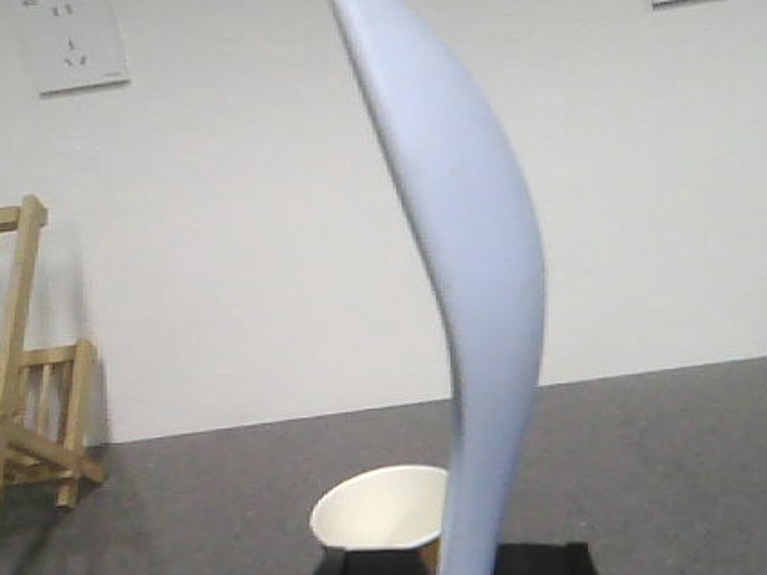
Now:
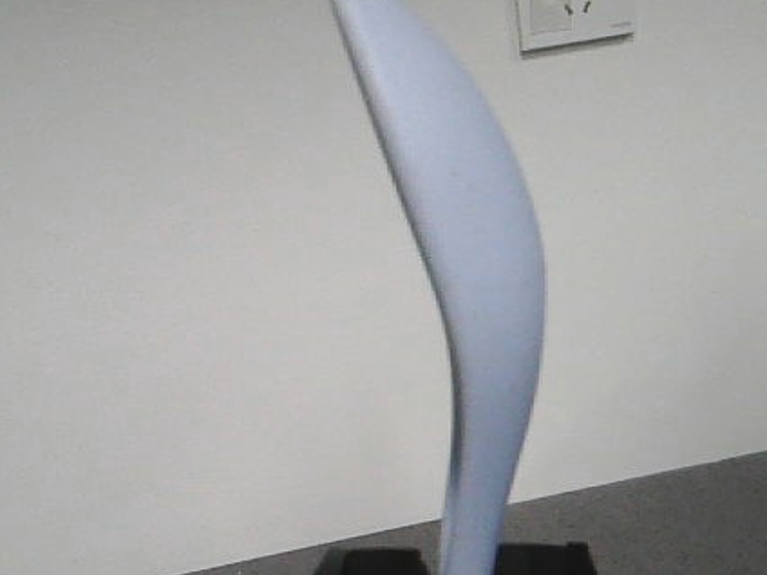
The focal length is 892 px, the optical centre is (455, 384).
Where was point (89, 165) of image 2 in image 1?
[320, 90]
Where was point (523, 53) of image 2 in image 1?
[654, 5]
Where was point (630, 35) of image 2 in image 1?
out of view
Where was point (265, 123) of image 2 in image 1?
hidden
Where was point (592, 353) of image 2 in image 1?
[697, 255]
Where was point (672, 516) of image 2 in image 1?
[753, 388]
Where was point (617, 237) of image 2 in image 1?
[724, 158]
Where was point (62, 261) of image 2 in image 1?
[296, 162]
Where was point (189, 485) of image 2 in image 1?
[374, 341]
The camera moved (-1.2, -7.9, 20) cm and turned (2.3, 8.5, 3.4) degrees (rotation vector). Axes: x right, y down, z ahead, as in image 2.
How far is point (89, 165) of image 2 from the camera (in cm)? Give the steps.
Same point in image 1: (320, 90)
Lens distortion: small
Corrected for the turn = (320, 90) rotated by (-2.3, -8.5, -3.4) degrees = (166, 132)
Shift in x = 166 - 89 = 77 px
Pixels from centre = 166 - 455 = -289 px
Depth = (focal length * move right - pixels from centre * move ahead) / shift = (892 * (-1.2) - (-289) * 20) / 77 = (-1070.4 - (-5780)) / 77 = 4709.6 / 77 = 61.2 cm
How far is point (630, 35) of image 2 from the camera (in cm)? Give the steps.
Same point in image 1: out of view, so can't triangulate
Depth ~ 65.7 cm
